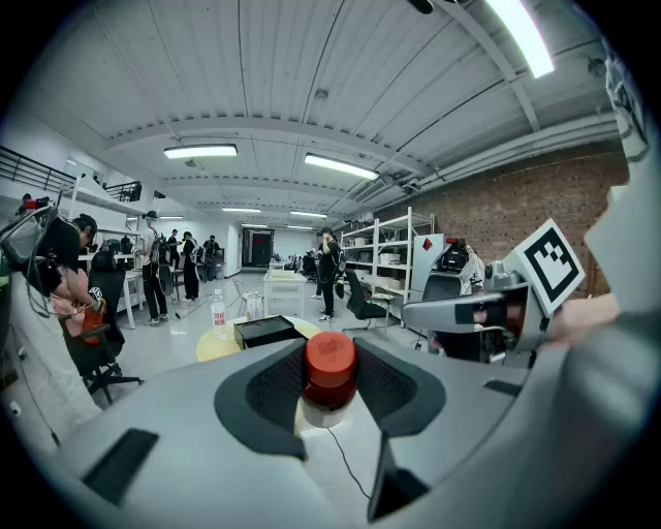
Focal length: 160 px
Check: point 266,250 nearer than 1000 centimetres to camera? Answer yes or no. yes
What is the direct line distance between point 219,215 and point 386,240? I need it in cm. approx. 552 centimetres
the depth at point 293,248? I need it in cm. approx. 555 centimetres
